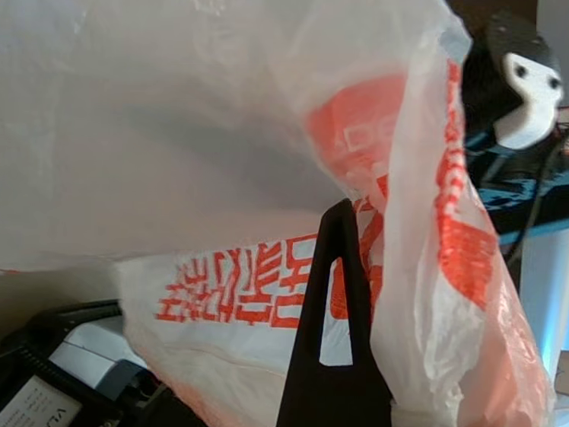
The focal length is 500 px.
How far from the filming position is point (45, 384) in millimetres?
586

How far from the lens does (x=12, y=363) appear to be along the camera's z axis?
575 mm

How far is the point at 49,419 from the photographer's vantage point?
23.42 inches

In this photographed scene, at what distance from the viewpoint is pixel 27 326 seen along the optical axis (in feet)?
2.019

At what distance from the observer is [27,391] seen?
22.49 inches

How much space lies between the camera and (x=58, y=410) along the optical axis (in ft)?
1.977
